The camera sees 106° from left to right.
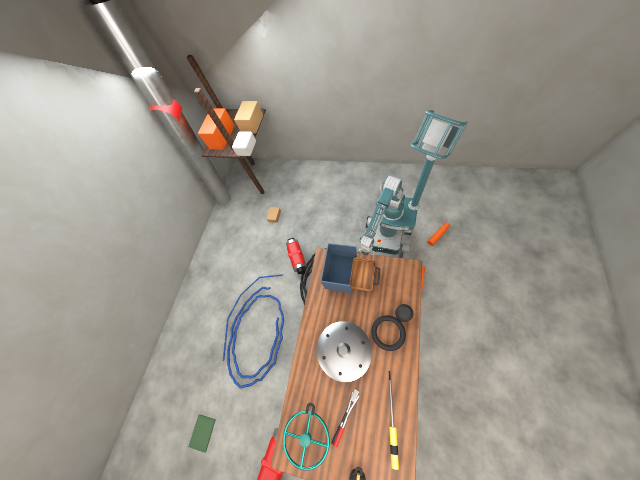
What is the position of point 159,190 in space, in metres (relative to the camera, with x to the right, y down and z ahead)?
(-1.647, -0.508, 2.463)

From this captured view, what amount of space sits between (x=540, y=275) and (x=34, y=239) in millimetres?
4099

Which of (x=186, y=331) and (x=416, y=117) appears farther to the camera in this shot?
(x=186, y=331)

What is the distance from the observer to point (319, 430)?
1433 millimetres

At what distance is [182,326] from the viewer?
8.775 ft

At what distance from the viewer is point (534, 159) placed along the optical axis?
2665 millimetres

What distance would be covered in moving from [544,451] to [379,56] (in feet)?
11.070

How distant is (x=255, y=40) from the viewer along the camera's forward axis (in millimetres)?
2100

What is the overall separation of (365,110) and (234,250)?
2184 millimetres

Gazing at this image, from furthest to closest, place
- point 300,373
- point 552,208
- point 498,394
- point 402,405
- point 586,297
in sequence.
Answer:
point 552,208
point 586,297
point 498,394
point 300,373
point 402,405

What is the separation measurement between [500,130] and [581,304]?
5.868 feet

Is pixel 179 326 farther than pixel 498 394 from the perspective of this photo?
Yes

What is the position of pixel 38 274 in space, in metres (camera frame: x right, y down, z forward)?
(-1.921, 0.235, 1.638)

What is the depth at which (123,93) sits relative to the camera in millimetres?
2032

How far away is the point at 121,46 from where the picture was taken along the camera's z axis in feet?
6.115

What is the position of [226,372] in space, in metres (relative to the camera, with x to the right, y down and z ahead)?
(-0.936, 1.327, 2.403)

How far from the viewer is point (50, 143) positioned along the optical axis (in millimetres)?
1624

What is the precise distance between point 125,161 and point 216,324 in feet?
5.867

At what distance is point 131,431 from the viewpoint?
2322 mm

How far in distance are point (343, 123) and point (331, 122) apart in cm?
13.8

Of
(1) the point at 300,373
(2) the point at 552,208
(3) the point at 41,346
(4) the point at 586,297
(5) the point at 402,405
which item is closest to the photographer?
(5) the point at 402,405

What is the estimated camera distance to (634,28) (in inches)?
62.71

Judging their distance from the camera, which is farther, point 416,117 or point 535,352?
point 416,117
